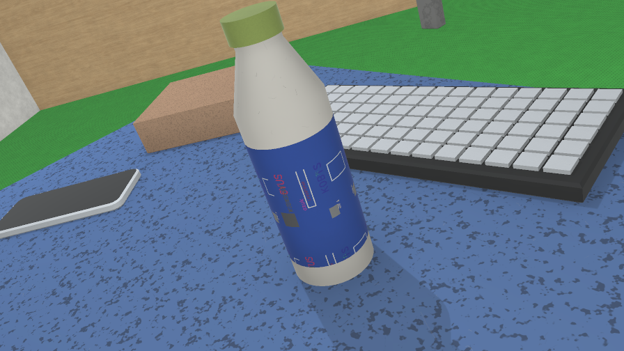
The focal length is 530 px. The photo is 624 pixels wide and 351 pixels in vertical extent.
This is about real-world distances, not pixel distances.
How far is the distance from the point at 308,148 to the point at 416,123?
0.18 meters

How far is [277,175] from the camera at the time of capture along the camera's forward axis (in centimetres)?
28.7

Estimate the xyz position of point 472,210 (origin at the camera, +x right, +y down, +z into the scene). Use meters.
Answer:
(0.103, 0.023, 0.344)

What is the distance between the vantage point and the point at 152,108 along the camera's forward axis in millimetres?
611

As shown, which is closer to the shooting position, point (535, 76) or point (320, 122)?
point (320, 122)

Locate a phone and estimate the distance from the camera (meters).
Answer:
[69, 203], 0.526 meters

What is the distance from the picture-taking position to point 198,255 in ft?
1.29

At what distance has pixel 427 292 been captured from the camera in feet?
0.96

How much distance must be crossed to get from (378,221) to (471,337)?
0.12 metres

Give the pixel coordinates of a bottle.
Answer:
(296, 150)

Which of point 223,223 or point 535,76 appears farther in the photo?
point 535,76

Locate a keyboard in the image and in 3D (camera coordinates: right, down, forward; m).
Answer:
(482, 134), at (0.124, -0.030, 0.388)

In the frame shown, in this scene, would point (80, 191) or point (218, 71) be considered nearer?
point (80, 191)

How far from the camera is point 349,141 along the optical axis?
442 mm

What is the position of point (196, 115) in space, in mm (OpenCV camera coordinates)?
(-123, -64, 573)

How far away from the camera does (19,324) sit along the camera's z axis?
0.38m

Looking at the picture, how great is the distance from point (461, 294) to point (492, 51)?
2562mm

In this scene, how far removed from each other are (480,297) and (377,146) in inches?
6.68

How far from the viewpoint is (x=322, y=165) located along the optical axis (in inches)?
11.27

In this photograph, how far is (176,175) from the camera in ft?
1.74
